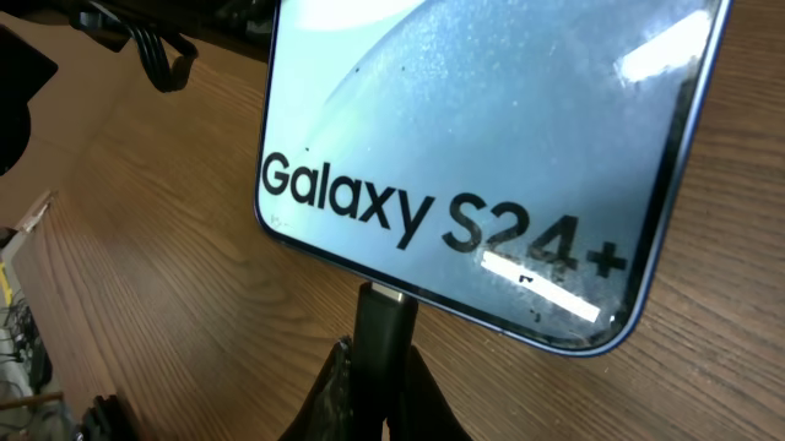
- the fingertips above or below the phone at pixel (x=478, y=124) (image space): below
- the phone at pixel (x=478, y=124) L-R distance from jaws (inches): right 0.6
